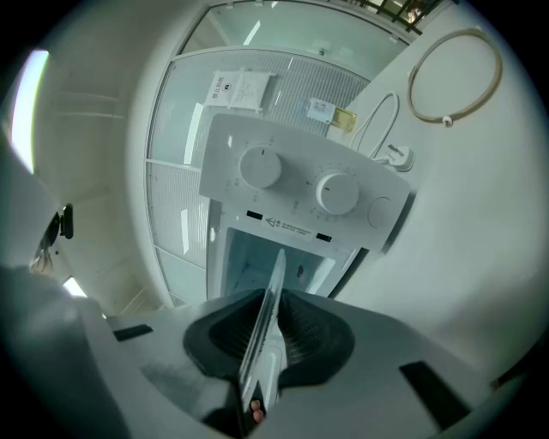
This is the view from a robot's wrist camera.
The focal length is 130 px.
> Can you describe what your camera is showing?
A fisheye view shows my dark gripper in front of a white appliance with two round dials, with a white plug and cable and a beige ring on the white surface nearby.
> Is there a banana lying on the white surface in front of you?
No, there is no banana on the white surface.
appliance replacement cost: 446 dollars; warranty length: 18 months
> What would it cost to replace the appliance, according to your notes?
Replacing the appliance would cost 446 dollars.
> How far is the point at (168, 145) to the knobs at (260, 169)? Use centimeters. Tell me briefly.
~140.4 centimeters
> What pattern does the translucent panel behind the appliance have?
Fine parallel ribbed lines
